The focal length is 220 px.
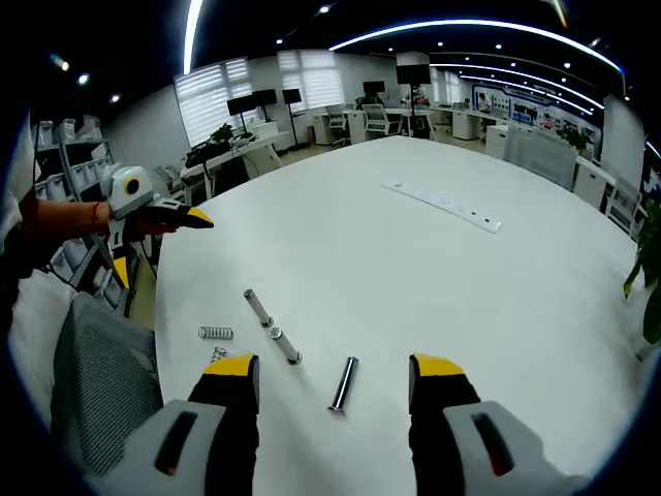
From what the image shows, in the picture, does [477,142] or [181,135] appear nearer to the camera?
[181,135]

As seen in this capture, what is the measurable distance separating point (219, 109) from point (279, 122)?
1.389 meters

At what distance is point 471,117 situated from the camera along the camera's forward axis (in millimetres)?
3597

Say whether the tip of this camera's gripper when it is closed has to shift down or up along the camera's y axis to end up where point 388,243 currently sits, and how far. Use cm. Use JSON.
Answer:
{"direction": "up", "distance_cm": 8.2}

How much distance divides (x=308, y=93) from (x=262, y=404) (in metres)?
5.465

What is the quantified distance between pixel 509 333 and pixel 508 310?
0.034m

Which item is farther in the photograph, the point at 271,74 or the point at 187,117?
the point at 271,74

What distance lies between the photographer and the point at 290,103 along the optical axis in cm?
380.5

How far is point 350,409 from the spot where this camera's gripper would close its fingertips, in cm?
8.9

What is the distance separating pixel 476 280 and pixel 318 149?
4.580 m

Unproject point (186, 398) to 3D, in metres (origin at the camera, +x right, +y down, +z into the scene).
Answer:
(-0.179, 0.172, 0.174)

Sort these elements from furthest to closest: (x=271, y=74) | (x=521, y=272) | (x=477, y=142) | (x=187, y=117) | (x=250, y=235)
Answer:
(x=477, y=142)
(x=271, y=74)
(x=187, y=117)
(x=250, y=235)
(x=521, y=272)

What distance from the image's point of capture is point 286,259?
346mm

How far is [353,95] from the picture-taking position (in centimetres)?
449.9

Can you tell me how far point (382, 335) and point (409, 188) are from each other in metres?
0.384

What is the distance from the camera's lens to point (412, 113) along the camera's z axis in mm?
2796

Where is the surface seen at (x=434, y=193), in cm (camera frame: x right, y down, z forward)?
(23.0, -14.3, 45.1)

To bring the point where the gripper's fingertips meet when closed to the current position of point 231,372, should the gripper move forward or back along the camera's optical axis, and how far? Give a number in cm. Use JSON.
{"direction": "back", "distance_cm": 4.5}

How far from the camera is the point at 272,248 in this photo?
1.239 ft

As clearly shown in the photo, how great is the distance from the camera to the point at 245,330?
0.822 ft

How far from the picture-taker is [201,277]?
1.135 feet

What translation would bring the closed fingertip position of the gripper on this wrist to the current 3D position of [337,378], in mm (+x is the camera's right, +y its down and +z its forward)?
(-2, 59, 65)

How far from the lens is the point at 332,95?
425.6cm

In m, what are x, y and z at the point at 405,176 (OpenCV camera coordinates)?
(0.194, -0.219, 0.548)

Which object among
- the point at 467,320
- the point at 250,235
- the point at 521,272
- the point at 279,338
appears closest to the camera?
the point at 279,338

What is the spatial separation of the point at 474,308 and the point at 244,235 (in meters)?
0.434

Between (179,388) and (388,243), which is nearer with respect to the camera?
(179,388)
